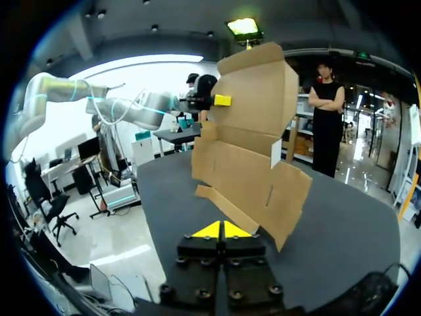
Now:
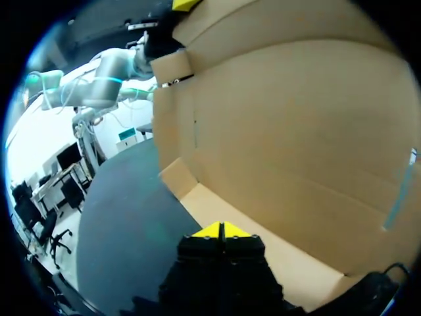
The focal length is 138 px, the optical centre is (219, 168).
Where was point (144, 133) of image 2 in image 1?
[160, 139]
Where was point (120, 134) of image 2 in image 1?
[136, 135]
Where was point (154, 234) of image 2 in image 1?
[198, 210]
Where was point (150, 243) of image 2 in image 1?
[197, 213]
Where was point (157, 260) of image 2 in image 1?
[201, 218]
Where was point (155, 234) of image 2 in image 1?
[199, 210]
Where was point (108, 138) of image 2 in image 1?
[126, 137]
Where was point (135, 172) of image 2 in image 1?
[176, 181]
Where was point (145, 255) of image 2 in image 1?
[195, 217]
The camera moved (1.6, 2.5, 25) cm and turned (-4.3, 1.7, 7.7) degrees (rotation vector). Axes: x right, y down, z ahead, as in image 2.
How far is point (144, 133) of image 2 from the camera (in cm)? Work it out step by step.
Same point in image 1: (160, 139)
Lens distortion: too large to triangulate
Depth ≈ 193.6 cm
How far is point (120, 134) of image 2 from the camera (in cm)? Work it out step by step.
Same point in image 1: (136, 135)
Lens distortion: too large to triangulate
Depth ≈ 211.5 cm
